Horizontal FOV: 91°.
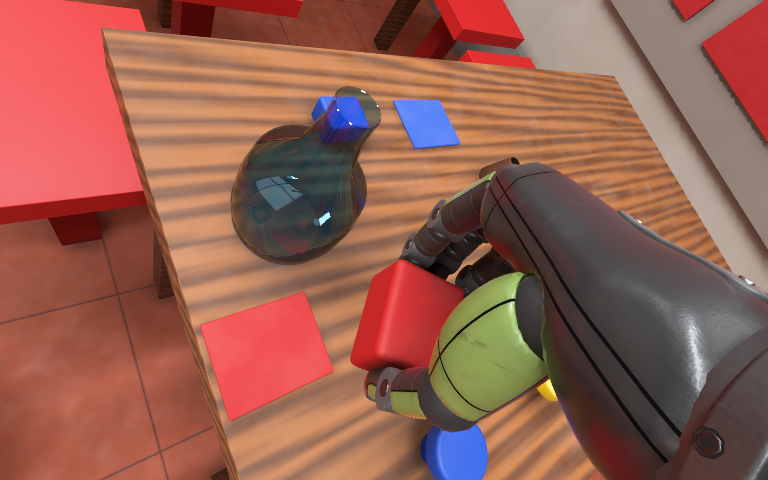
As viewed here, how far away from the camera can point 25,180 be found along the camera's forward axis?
50.1cm

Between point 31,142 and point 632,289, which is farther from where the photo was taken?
point 31,142

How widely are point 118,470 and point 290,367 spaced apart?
79.7cm

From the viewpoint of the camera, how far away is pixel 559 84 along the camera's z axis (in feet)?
2.619

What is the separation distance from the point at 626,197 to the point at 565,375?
0.819m

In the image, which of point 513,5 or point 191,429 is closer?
point 191,429

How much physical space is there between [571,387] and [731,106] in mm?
1756

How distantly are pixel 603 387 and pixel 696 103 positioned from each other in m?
1.781

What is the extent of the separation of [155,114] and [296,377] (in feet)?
0.870

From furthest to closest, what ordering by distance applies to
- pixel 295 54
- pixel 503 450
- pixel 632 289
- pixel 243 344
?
pixel 295 54, pixel 503 450, pixel 243 344, pixel 632 289

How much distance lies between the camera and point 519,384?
9.7cm

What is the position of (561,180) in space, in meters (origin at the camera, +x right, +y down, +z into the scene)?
(0.054, -0.018, 0.116)

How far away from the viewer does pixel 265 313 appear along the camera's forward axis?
12.58 inches

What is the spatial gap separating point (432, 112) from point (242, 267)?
13.82 inches

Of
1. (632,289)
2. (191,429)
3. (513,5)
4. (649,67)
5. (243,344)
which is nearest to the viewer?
(632,289)

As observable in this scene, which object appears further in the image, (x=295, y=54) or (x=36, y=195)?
(x=36, y=195)

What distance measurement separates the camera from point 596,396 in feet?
0.226

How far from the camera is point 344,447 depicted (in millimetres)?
314

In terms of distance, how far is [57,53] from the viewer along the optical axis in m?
0.582

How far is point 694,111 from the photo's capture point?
1.381 metres

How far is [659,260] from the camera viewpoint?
76mm

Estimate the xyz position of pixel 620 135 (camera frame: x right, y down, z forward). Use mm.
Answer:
(537, -237, 858)

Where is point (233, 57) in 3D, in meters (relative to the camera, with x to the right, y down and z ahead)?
(-0.162, -0.197, 0.408)
